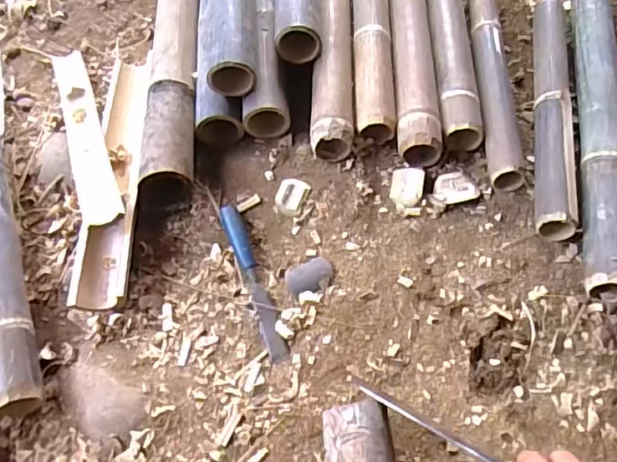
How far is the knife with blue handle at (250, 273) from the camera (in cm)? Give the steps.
Edges: (226, 204), (283, 360)
Physical size ≈ 22.0 cm
Size in pixels = √((283 − 226)² + (360 − 204)²) = 166 px
Focal length ≈ 550 px
Depth = focal length × physical size ÷ size in pixels = 550 × 22.0 ÷ 166 = 72.9 cm
